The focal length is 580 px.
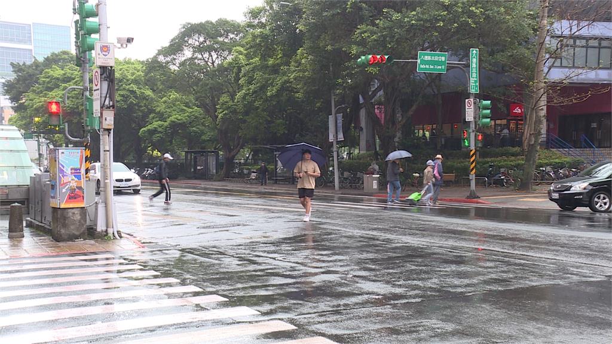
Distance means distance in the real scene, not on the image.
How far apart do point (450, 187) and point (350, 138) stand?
19915 millimetres

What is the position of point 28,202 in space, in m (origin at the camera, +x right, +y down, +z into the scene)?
(-8.35, 0.91, 17.34)

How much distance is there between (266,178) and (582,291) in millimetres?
39078

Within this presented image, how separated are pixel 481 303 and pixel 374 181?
83.4 ft

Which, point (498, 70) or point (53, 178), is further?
point (498, 70)

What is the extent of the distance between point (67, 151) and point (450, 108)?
117 feet

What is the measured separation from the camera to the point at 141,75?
58156 millimetres

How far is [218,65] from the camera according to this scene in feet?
153

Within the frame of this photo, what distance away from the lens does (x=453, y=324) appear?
5.96m

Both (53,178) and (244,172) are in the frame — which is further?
(244,172)

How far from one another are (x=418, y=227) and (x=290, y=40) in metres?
23.6

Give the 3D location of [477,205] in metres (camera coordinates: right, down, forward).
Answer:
(6.92, 1.34, 23.19)

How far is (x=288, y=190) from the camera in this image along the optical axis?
3531 centimetres

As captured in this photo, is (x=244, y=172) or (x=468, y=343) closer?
(x=468, y=343)

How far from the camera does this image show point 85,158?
13.6 metres

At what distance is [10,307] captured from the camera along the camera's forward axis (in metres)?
6.81

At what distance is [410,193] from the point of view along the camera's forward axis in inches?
1182

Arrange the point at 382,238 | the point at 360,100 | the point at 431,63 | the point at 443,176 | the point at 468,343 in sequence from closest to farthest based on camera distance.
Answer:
the point at 468,343
the point at 382,238
the point at 431,63
the point at 443,176
the point at 360,100

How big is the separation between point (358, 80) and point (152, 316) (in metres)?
24.9

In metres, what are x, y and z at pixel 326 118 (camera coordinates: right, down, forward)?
(1.45, -3.88, 41.72)

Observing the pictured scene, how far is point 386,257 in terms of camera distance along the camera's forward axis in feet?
33.1

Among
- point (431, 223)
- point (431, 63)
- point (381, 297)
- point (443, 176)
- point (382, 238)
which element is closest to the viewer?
point (381, 297)

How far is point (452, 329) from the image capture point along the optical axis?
5.79 meters
